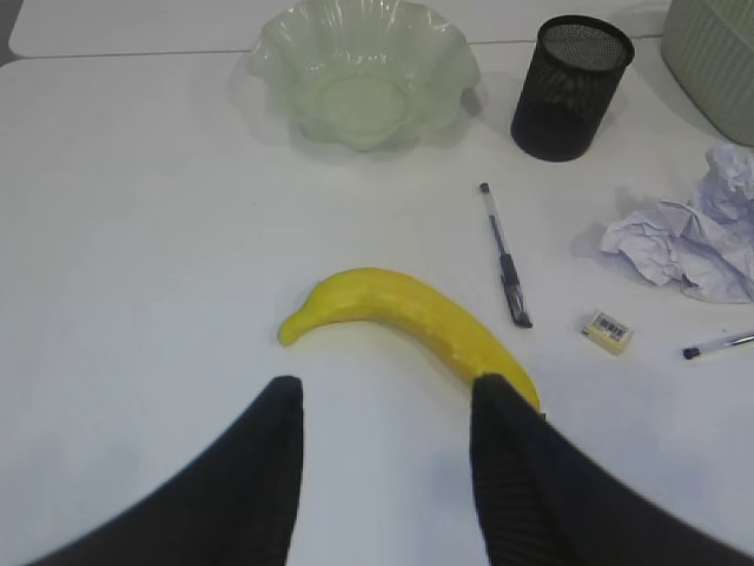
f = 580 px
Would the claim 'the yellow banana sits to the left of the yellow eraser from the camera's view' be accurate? Yes
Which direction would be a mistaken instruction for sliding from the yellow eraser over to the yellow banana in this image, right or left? Right
